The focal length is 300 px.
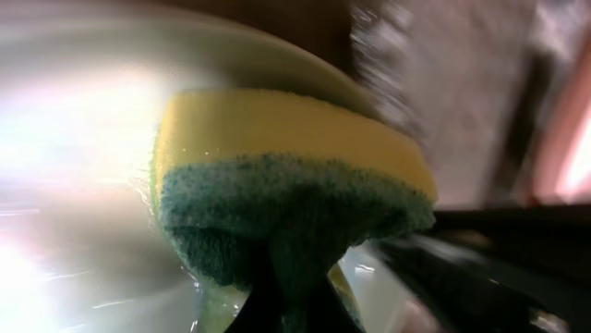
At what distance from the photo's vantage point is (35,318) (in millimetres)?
74

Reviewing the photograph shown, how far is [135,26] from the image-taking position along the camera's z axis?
6.7 cm

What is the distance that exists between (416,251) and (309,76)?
75 millimetres

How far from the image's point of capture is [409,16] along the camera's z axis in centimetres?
11.1

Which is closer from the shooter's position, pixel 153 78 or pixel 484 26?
pixel 153 78

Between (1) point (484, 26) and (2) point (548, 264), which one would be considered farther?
(1) point (484, 26)

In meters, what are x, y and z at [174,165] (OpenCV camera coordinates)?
(-0.031, -0.001, 0.077)

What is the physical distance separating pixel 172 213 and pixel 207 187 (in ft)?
0.041

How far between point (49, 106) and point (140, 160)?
0.072ft

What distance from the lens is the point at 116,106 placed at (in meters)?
0.072

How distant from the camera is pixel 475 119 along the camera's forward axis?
0.161 metres

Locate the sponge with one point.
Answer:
(287,176)

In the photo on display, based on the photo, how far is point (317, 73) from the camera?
0.097m

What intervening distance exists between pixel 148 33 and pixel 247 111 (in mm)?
29

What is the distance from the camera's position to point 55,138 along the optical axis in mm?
67

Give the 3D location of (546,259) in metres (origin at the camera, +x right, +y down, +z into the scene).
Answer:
(0.062, 0.023, 0.074)

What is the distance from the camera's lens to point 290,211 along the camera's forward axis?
0.265 feet
